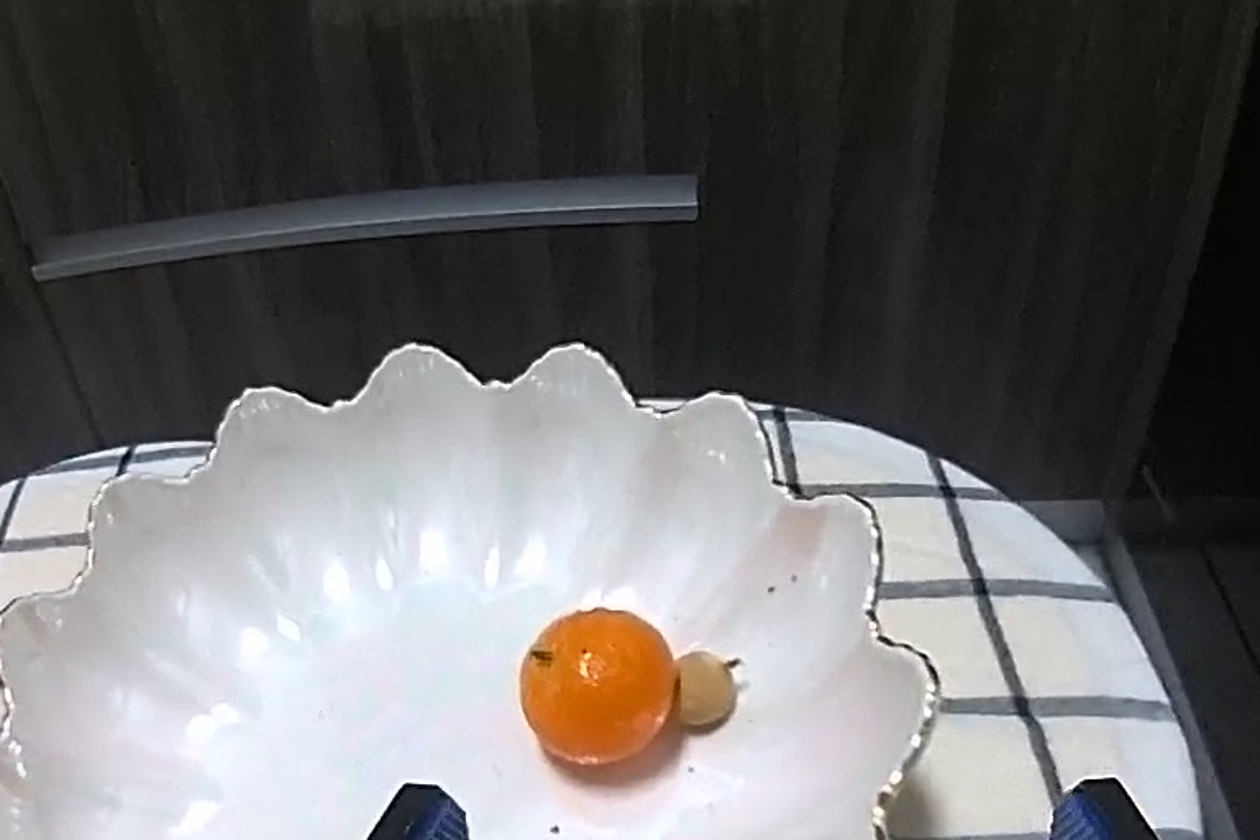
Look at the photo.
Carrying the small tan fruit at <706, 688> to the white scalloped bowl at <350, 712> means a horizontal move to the left in the frame.
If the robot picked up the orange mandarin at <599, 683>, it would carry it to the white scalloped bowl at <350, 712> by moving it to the left in the frame.
